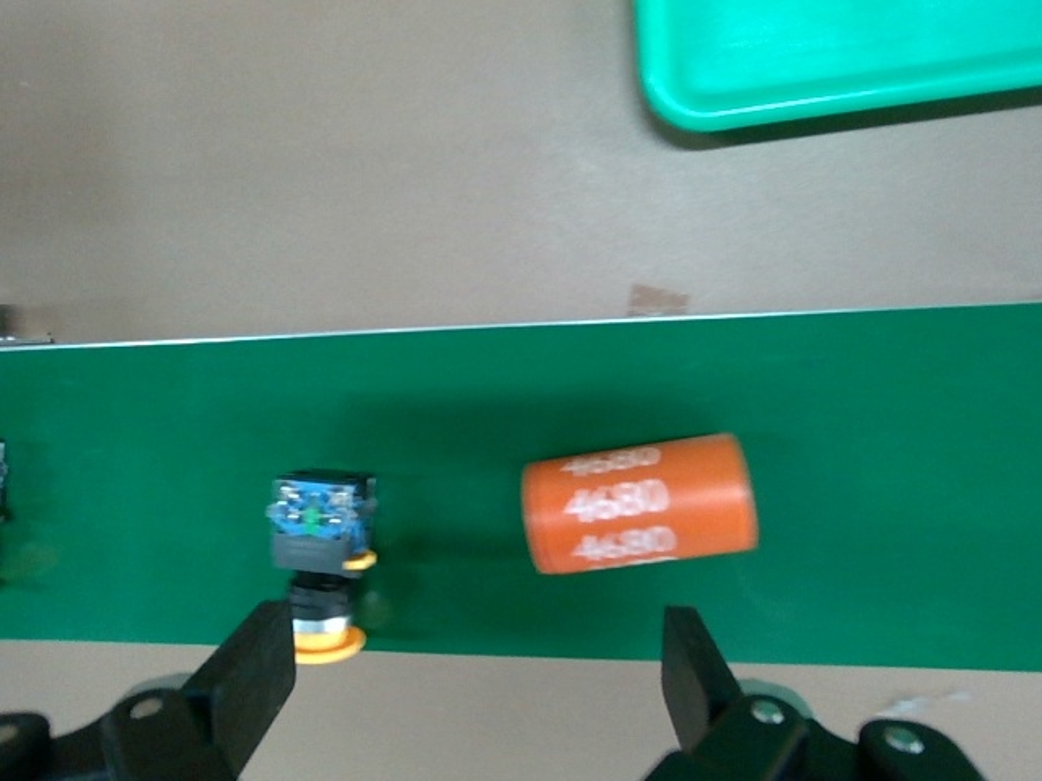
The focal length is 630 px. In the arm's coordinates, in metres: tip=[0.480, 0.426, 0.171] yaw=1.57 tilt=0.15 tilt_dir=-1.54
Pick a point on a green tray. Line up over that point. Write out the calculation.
Green tray: at (725, 64)
Going straight down, the gripper lands at: (552, 464)
Error right in the image ≈ 0.085 m
Error up in the image ≈ 0.196 m
Image right, in the arm's axes = (cos(yaw), sin(yaw)) = (cos(1.57), sin(1.57)) = (0.001, 1.000)
Image up, in the arm's axes = (-sin(yaw), cos(yaw)) = (-1.000, 0.001)
Move = error right × image right + error up × image up = 0.085 × (0.001, 1.000) + 0.196 × (-1.000, 0.001) = (-0.196, 0.085) m
New position = tip + move = (0.480, 0.426) + (-0.196, 0.085) = (0.284, 0.511) m
Length of the move = √((-0.196)² + 0.085²) = 0.214 m
Lined up before moving (within 0.02 m)? 0.214 ≥ 0.02, so no
